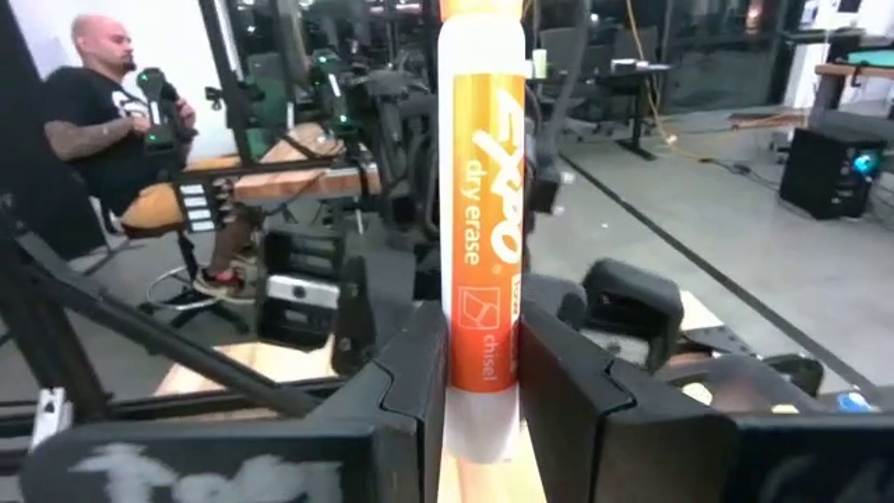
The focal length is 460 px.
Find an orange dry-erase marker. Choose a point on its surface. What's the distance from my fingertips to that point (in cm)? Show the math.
Where the fingertips would meet: at (488, 325), depth ≈ 10.9 cm
Orange dry-erase marker: at (482, 67), depth ≈ 8.8 cm
Forward = object depth − fingertip depth = 8.8 − 10.9 = -2.1 cm
Right of the fingertips ≈ -0.3 cm
Down from the fingertips ≈ -5.3 cm
Distance = √(forward² + right² + down²) = √((-2.1)² + (-0.3)² + (-5.3)²) = 5.7 cm
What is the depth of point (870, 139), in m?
2.559
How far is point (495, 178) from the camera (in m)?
0.090
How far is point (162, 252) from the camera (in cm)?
296.4
